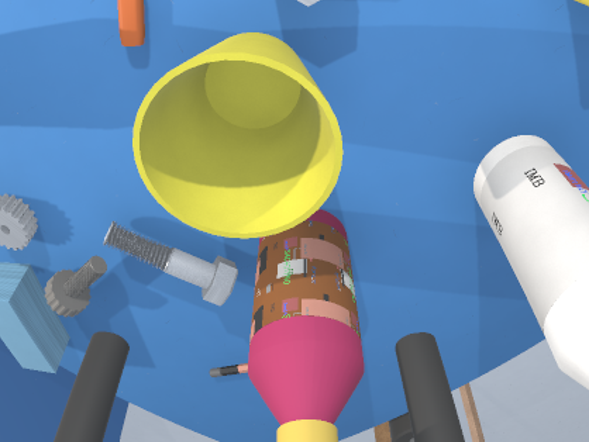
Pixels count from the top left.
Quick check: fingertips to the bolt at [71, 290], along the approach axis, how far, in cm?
15.5cm.
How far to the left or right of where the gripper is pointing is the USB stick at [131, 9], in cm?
Left: 7.7cm.
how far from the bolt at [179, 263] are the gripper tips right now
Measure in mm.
201mm.
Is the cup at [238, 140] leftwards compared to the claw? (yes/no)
Yes.
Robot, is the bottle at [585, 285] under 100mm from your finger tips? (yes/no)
No.
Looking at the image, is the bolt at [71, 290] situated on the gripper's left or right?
Left.
